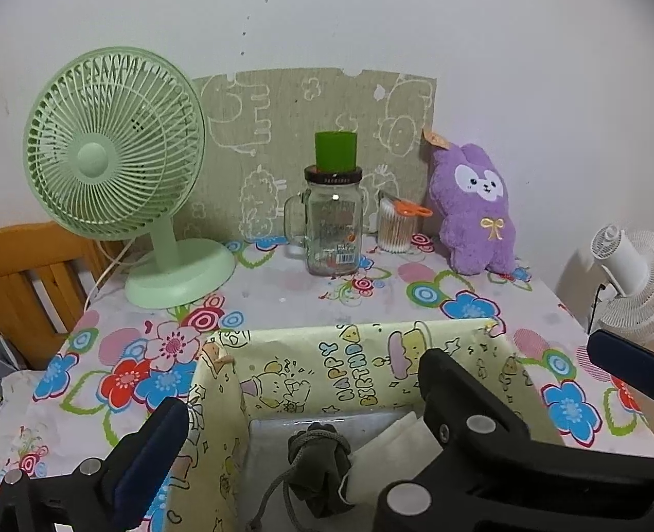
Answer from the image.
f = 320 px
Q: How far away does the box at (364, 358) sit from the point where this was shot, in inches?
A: Around 7.7 inches
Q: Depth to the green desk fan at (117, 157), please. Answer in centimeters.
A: Around 23.4 centimeters
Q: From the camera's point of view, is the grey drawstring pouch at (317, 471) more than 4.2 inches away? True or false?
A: True
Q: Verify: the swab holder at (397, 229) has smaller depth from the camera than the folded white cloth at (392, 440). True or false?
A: False
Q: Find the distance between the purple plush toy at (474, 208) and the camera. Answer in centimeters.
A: Around 42.3 centimeters
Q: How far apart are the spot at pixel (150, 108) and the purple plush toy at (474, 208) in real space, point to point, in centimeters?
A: Around 42.1 centimeters
